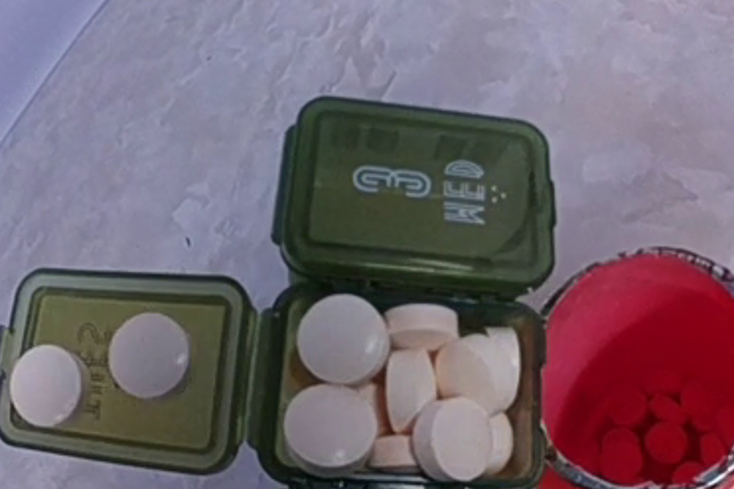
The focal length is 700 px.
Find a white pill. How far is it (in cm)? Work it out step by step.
Position in the image: (344, 338)
Edges: (310, 308), (376, 374)
Size in the image = √((376 − 310)² + (374 − 308)²) = 93 px
True size ≈ 1.2 cm
Depth = focal length × true size ÷ size in the image = 700 × 1.2 ÷ 93 = 9.0 cm
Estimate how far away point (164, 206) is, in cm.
31.7
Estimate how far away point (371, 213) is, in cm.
10.0
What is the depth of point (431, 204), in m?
0.101
